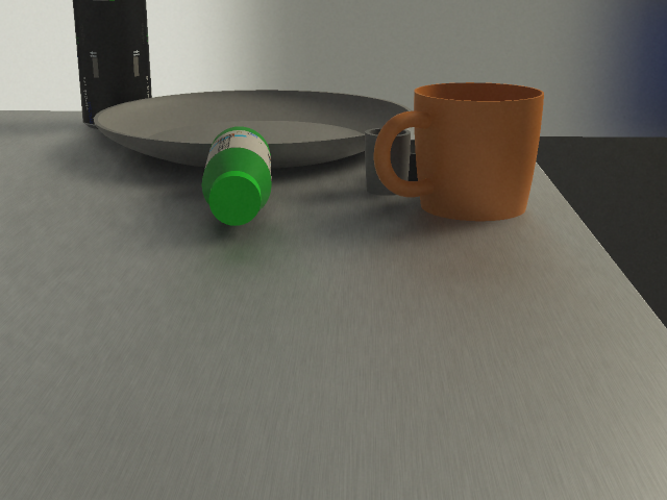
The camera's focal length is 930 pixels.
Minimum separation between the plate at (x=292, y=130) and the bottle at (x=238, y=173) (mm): 9
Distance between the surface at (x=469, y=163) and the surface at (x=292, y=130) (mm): 306
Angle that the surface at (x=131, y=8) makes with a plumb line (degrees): 0
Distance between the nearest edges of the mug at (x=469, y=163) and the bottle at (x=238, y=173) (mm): 65
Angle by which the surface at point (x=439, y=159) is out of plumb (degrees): 5
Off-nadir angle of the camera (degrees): 72
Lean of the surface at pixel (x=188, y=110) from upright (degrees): 58
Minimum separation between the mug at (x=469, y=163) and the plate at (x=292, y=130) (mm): 81
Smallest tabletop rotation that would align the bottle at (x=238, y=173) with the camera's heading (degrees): 4
